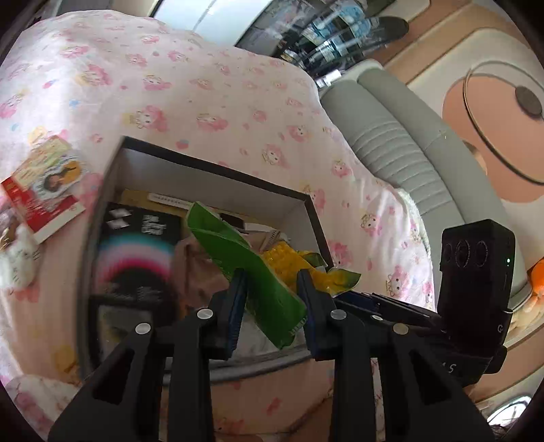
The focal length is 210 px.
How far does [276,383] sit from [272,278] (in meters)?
0.258

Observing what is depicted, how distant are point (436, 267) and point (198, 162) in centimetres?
79.1

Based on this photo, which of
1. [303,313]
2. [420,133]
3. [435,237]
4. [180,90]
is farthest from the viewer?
[420,133]

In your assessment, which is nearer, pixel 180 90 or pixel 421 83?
pixel 180 90

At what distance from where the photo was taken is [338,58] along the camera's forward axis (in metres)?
1.506

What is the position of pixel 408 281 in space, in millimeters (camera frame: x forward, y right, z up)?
(434, 355, -153)

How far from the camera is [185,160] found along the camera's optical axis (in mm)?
233

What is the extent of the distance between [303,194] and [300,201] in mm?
13

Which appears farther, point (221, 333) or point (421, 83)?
point (421, 83)

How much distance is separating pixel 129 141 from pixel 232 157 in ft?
0.847

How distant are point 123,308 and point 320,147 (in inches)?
25.78

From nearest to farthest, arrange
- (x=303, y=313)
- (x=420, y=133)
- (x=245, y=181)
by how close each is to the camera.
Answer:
(x=303, y=313)
(x=245, y=181)
(x=420, y=133)

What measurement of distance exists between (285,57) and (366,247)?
6.292 ft

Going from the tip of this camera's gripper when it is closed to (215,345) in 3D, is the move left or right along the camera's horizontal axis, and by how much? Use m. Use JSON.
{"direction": "left", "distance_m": 0.020}

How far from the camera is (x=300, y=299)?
0.317 ft

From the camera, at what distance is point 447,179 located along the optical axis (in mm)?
634

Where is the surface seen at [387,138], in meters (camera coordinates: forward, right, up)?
(0.813, 0.551, 0.389)

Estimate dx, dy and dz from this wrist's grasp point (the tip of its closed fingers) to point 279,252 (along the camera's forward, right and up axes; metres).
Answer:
(0.006, 0.006, 0.015)

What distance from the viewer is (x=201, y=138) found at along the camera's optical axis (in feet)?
1.312

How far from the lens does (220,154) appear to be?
0.408m

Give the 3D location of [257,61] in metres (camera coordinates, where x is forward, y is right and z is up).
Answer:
(0.829, -0.062, 0.809)

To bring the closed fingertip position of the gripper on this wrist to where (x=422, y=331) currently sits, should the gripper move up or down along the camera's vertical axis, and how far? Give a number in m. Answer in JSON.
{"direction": "down", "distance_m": 0.041}

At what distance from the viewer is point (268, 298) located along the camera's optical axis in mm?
107

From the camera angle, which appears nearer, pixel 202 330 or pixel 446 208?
pixel 202 330

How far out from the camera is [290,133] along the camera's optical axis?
60.6cm

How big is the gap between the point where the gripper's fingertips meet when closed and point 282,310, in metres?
0.032

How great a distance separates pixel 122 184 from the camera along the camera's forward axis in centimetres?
23.0
